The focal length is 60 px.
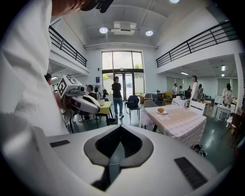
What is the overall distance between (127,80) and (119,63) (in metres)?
1.56

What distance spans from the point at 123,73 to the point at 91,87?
334.4 centimetres

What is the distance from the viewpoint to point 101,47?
3.81m

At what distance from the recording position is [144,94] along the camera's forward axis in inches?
166.45

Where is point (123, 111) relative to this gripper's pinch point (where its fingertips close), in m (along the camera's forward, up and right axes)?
(2.797, -0.730, 0.036)

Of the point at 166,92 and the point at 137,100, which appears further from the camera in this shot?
the point at 166,92

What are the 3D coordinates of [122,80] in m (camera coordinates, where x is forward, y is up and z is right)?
(4.639, 1.331, 0.015)

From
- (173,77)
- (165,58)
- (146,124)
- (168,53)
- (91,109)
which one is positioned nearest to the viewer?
(91,109)

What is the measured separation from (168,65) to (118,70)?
3.82 metres

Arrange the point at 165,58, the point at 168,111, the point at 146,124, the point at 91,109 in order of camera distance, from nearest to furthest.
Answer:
the point at 91,109 → the point at 168,111 → the point at 146,124 → the point at 165,58

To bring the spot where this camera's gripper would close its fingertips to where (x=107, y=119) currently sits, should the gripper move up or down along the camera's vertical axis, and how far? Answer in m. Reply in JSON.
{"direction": "down", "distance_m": 0.478}

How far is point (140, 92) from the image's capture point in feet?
16.28

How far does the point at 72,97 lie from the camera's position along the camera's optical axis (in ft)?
0.56

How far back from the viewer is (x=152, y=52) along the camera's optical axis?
13.955 feet

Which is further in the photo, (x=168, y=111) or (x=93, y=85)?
(x=93, y=85)

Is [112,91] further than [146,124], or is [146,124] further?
[112,91]

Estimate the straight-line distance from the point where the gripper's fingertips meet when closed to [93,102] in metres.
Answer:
0.16

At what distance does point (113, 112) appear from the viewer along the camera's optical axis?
2853mm

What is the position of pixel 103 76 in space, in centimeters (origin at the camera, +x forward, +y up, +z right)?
(441.5, 162.1, -150.3)

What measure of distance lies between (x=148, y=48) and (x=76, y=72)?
6421 millimetres

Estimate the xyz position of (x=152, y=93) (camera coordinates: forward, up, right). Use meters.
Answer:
(3.676, 0.241, 2.021)

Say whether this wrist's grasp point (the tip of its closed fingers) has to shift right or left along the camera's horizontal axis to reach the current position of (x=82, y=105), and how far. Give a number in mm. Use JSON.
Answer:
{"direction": "left", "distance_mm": 132}

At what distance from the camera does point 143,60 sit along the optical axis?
430.5cm

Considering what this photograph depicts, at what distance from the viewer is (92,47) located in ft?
11.22

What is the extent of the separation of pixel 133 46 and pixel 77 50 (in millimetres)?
4336

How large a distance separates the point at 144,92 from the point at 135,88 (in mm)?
834

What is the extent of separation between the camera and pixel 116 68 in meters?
4.43
